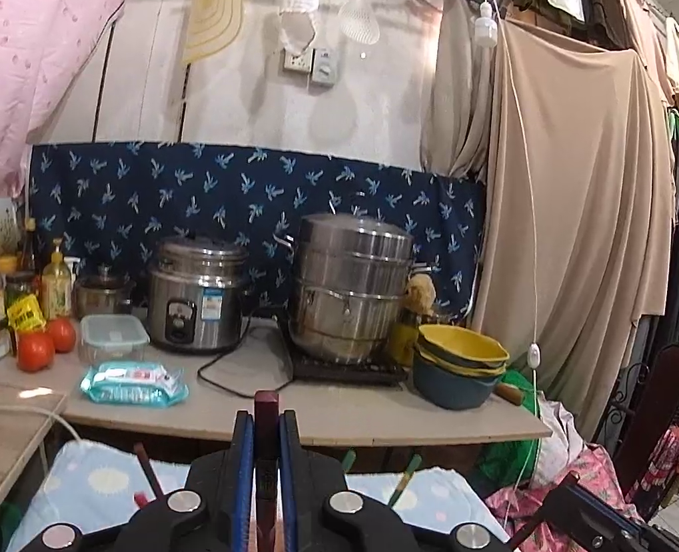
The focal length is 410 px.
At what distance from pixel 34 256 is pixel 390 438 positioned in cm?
100.5

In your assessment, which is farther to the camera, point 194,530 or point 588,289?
point 588,289

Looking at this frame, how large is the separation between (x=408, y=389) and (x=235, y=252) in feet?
1.753

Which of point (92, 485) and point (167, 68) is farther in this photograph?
point (167, 68)

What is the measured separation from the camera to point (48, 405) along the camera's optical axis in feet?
1.697

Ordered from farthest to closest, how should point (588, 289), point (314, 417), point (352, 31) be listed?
point (588, 289) → point (352, 31) → point (314, 417)

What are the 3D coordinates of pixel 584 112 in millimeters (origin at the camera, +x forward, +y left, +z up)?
(1157, -871, 573)

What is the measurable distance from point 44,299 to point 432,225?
1.150 meters

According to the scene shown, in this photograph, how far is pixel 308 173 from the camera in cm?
117.9

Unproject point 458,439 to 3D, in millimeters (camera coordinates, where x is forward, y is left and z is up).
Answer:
(777, -256, -326)

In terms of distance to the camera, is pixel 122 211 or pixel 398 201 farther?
pixel 398 201

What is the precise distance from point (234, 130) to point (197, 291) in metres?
0.595

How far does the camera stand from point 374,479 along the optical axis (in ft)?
2.080

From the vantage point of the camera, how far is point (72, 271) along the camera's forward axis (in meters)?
1.005

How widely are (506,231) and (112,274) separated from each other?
1.208 meters

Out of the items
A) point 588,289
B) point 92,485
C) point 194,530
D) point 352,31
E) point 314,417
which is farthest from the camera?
point 588,289

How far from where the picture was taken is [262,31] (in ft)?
3.827

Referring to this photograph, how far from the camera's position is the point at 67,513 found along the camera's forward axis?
14.26 inches

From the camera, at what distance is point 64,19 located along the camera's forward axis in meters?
0.806

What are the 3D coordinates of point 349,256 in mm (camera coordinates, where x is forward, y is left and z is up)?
(875, -22, 42)

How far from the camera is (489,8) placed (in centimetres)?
97.1

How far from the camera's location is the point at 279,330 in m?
1.222

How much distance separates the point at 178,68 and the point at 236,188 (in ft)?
1.531
